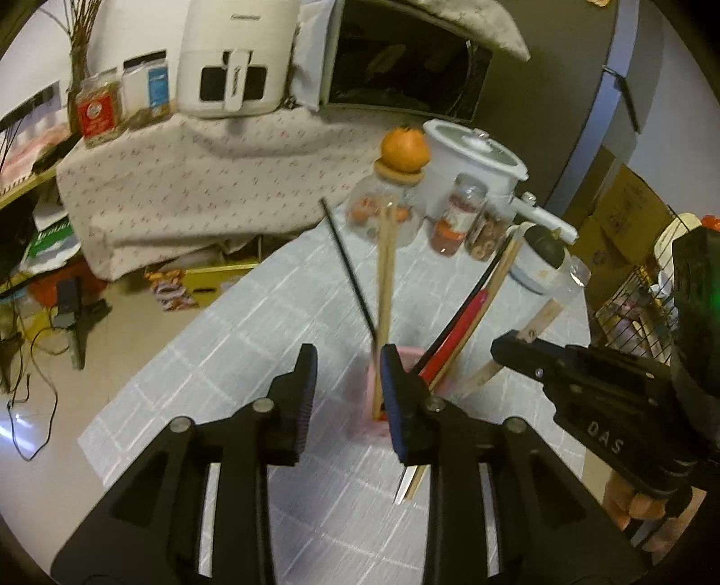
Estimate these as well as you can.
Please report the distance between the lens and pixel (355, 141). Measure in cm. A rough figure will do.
59 cm
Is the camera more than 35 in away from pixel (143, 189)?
no
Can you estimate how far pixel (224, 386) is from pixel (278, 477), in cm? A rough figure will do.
12 cm
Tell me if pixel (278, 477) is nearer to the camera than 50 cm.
yes
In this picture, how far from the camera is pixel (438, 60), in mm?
442 mm
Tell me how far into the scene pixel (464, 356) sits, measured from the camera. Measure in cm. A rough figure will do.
35 cm
